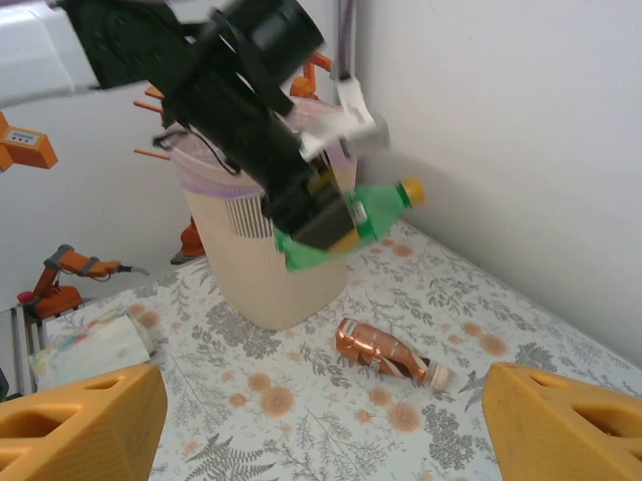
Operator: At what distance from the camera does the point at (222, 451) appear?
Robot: 49.2cm or so.
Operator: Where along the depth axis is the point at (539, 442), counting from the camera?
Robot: Estimated at 7.2cm.
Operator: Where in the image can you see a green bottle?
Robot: (379, 209)
